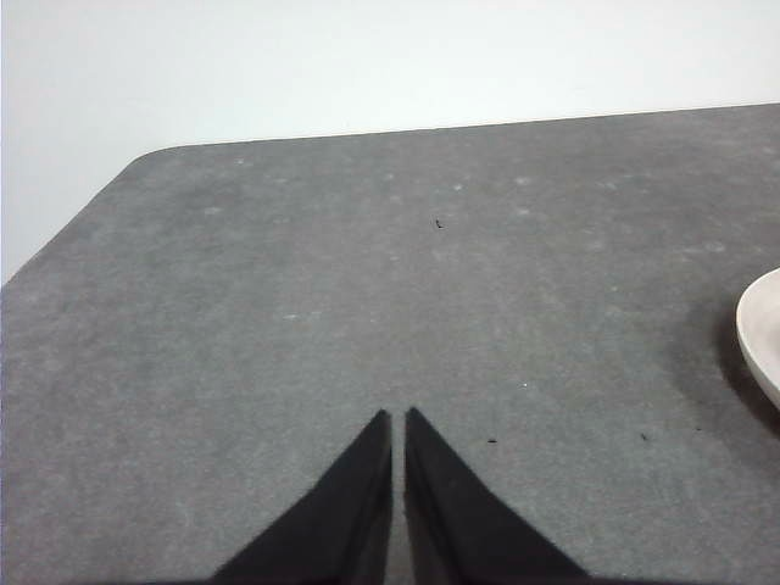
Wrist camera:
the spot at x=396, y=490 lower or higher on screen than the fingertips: lower
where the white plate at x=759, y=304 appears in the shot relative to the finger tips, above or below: above
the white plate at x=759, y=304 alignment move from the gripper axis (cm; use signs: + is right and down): +20.2, +4.4
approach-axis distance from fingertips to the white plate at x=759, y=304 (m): 0.186
